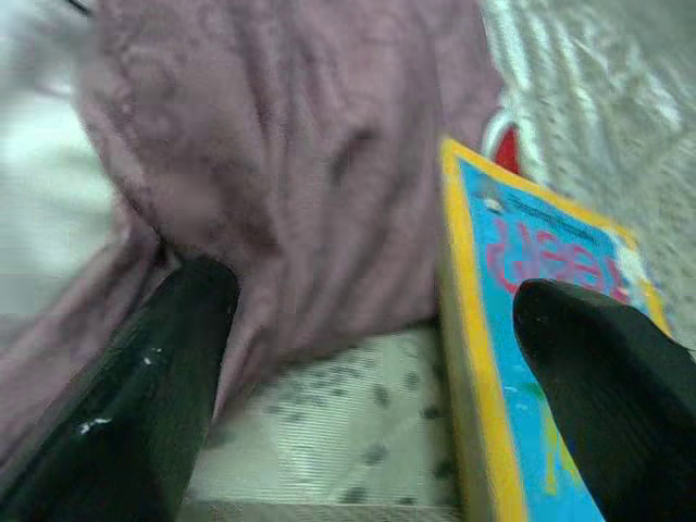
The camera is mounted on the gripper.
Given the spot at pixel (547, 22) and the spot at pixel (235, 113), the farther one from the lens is the spot at pixel (547, 22).
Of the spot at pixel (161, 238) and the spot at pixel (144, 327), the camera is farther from the spot at pixel (161, 238).
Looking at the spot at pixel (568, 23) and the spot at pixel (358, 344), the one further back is the spot at pixel (568, 23).
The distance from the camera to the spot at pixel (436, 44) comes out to 251 millimeters.
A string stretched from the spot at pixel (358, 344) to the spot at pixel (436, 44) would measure 185 millimeters.
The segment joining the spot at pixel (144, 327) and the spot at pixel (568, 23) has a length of 540 millimeters.
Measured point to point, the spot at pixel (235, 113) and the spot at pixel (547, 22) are 459 millimeters apart.
